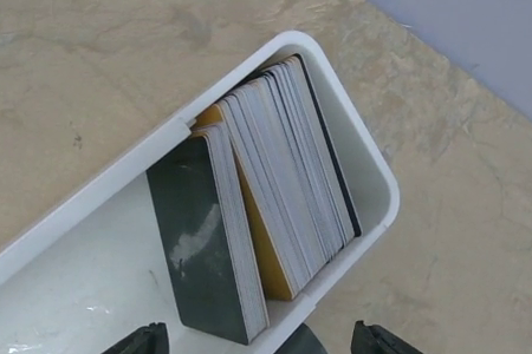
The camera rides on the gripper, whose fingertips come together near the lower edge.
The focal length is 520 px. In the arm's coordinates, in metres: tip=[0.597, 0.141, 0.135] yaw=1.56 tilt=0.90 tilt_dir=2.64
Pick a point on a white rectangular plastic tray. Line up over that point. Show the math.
White rectangular plastic tray: at (72, 286)
Where the gripper would land: (141, 302)
Gap right in the image ≈ -0.030 m
Gap up in the image ≈ 0.010 m
Image right, in the arm's axes = (cos(yaw), sin(yaw)) = (cos(1.56), sin(1.56)) = (0.011, 1.000)
Image up, in the arm's axes = (-sin(yaw), cos(yaw)) = (-1.000, 0.011)
Move = gap right * image right + gap up * image up = -0.030 * (0.011, 1.000) + 0.010 * (-1.000, 0.011) = (-0.010, -0.030) m
New position = tip + move = (0.597, 0.141) + (-0.010, -0.030) = (0.587, 0.111) m
Length of the move = sqrt((-0.010)^2 + (-0.030)^2) = 0.032 m
Lined up to begin with (within 0.02 m)? 0.032 >= 0.02, so no
